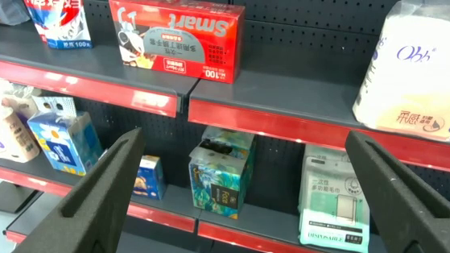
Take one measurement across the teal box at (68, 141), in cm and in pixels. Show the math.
True size ≈ 14.3 cm
Endpoints: (44, 151), (94, 131)
Size in pixels = √((94 - 44)² + (151 - 131)²) = 54 px
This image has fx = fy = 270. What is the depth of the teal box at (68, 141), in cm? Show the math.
Depth = focal length × true size / size in pixels = 270 × 14.3 / 54 = 71.5 cm
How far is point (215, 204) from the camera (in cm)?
68.6
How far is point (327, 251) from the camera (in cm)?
65.6
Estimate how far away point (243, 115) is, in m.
0.442
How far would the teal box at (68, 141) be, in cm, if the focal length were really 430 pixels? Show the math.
Depth = focal length × true size / size in pixels = 430 × 14.3 / 54 = 113.9 cm
